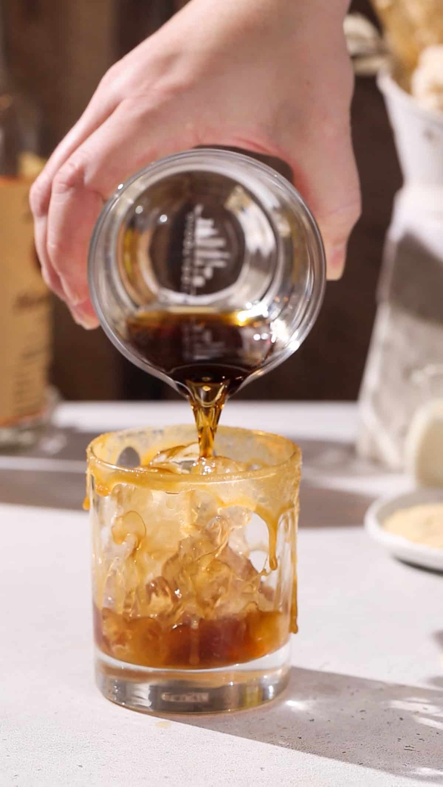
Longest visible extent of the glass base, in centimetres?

6.7

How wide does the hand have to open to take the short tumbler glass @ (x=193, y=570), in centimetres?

7.1

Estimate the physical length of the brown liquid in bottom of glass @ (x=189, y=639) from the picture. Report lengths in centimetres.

6.7

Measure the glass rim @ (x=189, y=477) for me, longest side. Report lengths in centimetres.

7.4

